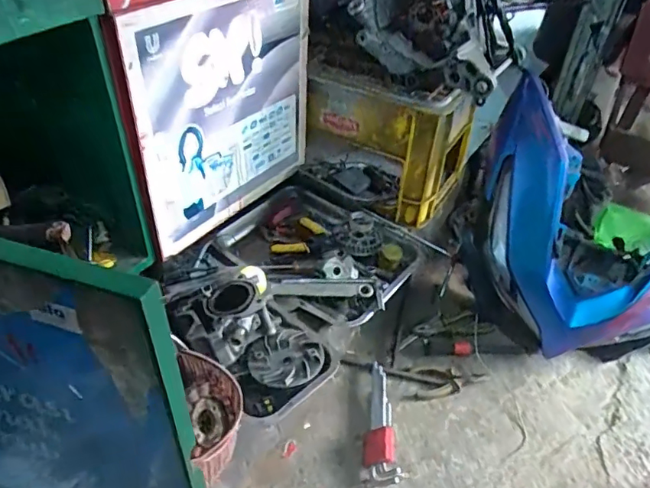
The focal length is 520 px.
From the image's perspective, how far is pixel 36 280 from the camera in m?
0.29

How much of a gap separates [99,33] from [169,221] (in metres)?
0.31

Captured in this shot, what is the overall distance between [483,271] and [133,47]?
0.74 metres

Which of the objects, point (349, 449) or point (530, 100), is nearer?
point (349, 449)

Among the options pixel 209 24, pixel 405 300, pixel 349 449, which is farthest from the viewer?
pixel 405 300

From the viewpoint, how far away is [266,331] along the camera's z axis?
78.4cm

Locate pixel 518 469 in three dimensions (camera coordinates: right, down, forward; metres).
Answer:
(0.304, 0.354, 0.814)

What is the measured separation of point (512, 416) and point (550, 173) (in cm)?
42.2

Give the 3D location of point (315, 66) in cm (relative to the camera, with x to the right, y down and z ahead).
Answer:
(-1.7, -31.7, 92.8)

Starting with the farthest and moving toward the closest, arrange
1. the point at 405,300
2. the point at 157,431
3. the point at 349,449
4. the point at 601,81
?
1. the point at 601,81
2. the point at 405,300
3. the point at 349,449
4. the point at 157,431

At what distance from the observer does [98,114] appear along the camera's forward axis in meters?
0.70

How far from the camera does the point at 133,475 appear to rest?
43.6 centimetres

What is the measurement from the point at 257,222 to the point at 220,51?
1.192 feet

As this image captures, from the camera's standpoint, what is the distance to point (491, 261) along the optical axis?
101.0cm

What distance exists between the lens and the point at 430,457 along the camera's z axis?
0.82 metres

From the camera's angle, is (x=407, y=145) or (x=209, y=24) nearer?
(x=209, y=24)

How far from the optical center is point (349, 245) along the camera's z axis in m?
0.95

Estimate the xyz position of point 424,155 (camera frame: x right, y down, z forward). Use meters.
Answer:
(0.186, -0.166, 0.975)

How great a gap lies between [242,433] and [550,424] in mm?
518

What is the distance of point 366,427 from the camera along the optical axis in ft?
2.79

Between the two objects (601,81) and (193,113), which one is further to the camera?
(601,81)

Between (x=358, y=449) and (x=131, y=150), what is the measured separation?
57.5 centimetres

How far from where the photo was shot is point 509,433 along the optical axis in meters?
0.86
